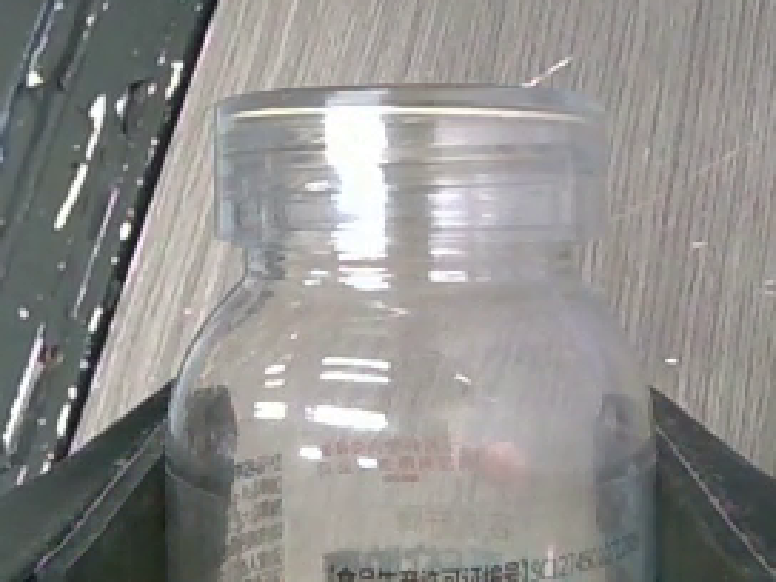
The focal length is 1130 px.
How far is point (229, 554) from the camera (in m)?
0.10
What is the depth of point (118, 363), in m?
0.35
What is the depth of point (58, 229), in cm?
37.0
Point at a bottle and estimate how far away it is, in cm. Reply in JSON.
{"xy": [409, 437], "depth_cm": 9.6}
